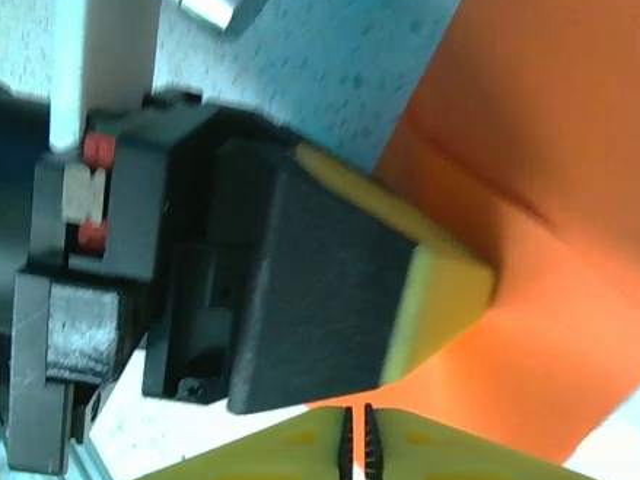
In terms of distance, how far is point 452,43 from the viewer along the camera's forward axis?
0.158m

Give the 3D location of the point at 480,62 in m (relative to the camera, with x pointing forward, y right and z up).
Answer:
(0.152, 0.044, 0.049)

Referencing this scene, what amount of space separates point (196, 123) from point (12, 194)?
0.040 meters

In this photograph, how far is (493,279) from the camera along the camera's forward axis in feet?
0.491

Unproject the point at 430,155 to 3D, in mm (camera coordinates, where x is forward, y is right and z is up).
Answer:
(165, 33, 25)

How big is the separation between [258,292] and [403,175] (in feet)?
0.232

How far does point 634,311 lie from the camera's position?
128 millimetres

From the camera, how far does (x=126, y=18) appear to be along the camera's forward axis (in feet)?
0.378

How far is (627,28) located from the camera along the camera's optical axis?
125 millimetres

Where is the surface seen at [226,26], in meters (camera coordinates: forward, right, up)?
(0.107, -0.017, 0.040)

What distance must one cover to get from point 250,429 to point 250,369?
118mm

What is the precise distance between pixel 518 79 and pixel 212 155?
3.16 inches

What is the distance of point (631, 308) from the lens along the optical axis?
0.128 metres

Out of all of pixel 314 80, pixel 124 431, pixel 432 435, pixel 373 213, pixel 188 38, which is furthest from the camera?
pixel 124 431

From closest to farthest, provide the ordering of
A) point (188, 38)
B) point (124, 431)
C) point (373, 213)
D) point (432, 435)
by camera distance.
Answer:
point (432, 435) < point (373, 213) < point (188, 38) < point (124, 431)

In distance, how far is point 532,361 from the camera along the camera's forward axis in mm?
147

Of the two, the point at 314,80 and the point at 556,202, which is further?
the point at 314,80

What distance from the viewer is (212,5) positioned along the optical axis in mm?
104

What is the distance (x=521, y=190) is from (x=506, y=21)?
45 mm

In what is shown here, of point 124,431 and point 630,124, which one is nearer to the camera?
point 630,124

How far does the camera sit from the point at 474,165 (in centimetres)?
15.5

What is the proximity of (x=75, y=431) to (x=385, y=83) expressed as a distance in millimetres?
126

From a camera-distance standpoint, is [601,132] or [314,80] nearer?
[601,132]
